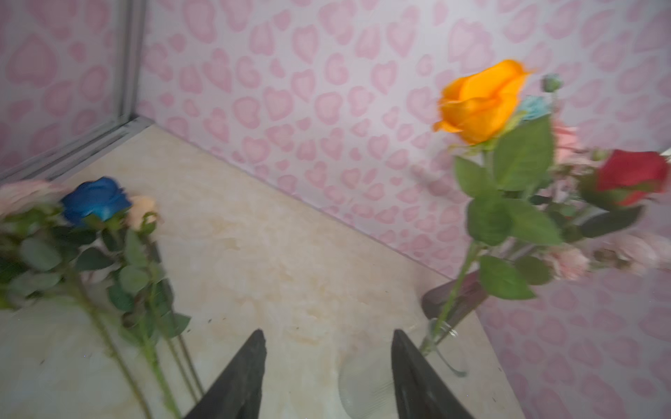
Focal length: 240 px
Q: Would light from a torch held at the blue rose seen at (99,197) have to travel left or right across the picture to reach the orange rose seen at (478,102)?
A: Right.
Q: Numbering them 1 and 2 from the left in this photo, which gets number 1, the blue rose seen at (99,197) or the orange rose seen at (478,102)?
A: The blue rose.
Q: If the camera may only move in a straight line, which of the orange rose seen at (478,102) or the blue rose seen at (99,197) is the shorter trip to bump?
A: The orange rose.
